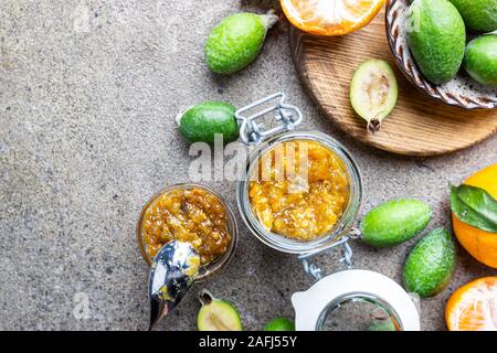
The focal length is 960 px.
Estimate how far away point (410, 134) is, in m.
0.696
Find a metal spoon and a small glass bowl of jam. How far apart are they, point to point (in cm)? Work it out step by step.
Metal spoon: at (171, 278), depth ≈ 65.6 cm
Small glass bowl of jam: at (189, 225), depth ≈ 67.2 cm
Offset across the image ≈ 3.7 cm
Depth offset = 67.2 − 65.6 = 1.6 cm
Total distance = √(offset across the image² + depth offset²) = √(3.7² + 1.6²) = 4.0 cm
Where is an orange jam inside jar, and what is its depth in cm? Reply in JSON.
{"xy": [299, 190], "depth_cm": 65.3}
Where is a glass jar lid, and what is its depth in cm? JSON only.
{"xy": [355, 305], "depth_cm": 66.3}
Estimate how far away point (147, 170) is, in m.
0.712
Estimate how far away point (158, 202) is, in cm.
67.7
